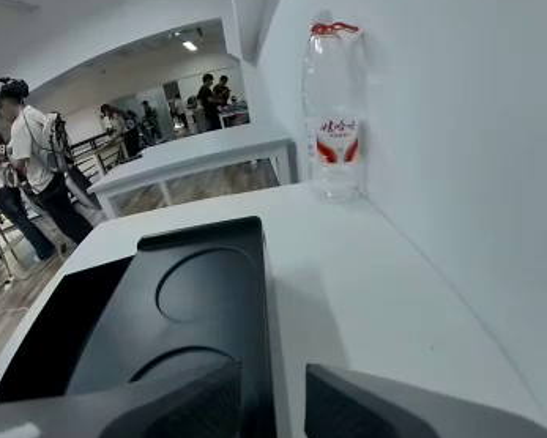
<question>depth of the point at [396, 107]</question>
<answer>10.8 in.</answer>
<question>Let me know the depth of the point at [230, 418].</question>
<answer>Around 3.4 in.</answer>
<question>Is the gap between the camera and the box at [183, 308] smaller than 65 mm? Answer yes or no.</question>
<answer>no</answer>
